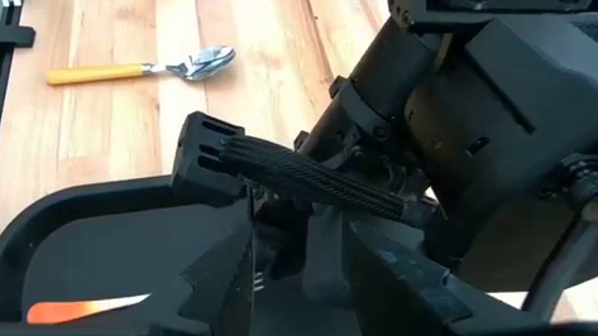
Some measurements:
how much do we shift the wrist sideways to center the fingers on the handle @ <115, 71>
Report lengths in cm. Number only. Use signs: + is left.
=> 16.8
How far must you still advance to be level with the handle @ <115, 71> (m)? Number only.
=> 0.330
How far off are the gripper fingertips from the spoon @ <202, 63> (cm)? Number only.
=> 34.9
